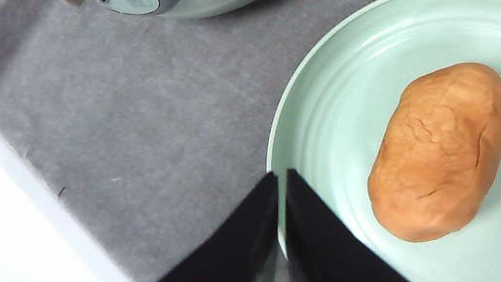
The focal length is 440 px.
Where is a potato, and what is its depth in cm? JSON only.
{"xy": [450, 127], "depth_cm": 19.5}
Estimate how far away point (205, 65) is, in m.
0.328
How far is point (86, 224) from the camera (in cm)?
32.4
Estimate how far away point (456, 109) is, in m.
0.197
